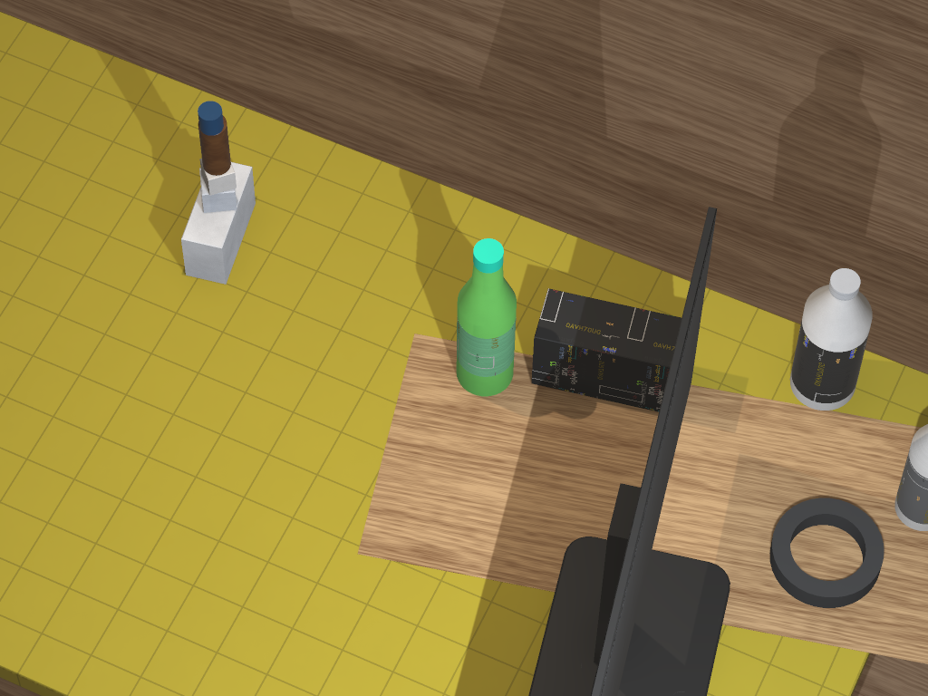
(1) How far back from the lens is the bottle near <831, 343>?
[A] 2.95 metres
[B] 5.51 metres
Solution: A
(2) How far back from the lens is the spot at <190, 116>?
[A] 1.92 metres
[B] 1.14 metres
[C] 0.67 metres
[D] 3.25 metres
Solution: D
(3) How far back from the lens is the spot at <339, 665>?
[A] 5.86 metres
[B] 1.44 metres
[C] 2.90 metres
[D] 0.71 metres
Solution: C
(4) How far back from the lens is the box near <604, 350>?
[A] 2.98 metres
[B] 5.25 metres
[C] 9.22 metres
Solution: A
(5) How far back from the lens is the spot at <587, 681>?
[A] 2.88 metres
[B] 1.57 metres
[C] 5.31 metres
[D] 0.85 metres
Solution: A
